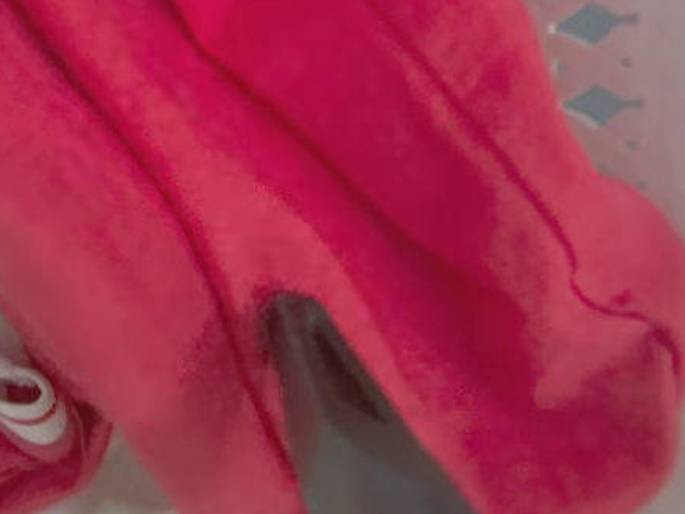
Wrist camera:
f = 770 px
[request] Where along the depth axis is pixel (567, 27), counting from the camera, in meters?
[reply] 0.117 m
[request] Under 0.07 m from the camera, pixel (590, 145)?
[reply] no
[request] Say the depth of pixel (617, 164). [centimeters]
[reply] 12.4 cm
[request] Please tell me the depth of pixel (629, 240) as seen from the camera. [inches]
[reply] 4.8 in
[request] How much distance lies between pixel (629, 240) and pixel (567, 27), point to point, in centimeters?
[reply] 3.2 cm
